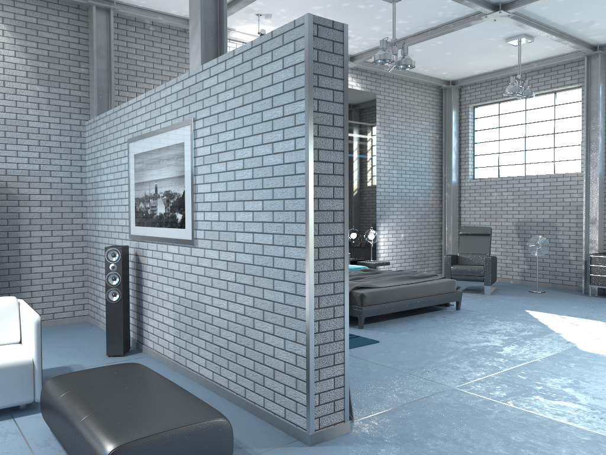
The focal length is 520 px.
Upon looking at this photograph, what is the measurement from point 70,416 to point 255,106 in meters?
2.12

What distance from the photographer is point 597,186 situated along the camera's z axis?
27.6ft

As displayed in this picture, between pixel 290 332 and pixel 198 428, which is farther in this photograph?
pixel 290 332

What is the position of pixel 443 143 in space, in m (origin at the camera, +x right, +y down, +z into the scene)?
(2.88, -1.73, 10.75)

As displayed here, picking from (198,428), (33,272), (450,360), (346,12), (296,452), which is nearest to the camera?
(198,428)

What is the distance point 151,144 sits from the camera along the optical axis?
15.9 ft

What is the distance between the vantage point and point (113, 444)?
237 cm

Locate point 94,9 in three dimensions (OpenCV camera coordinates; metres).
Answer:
(-2.51, -2.62, 6.31)

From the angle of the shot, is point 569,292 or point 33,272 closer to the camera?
point 33,272

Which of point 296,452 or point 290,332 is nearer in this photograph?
point 296,452

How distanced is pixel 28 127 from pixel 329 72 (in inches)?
180

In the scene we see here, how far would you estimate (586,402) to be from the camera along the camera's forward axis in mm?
3741

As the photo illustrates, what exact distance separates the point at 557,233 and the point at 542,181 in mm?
955

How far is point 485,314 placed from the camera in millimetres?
6918

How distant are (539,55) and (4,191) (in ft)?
27.5

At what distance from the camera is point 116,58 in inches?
267

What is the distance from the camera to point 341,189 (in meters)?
3.18

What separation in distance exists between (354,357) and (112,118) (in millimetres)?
3615

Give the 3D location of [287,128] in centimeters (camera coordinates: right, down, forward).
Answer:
(-10, -60, 318)

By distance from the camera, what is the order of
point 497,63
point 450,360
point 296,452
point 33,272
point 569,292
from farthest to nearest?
point 497,63
point 569,292
point 33,272
point 450,360
point 296,452

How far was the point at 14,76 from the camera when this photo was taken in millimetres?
6072

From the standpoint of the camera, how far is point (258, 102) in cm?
342

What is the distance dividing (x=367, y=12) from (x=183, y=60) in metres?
2.61
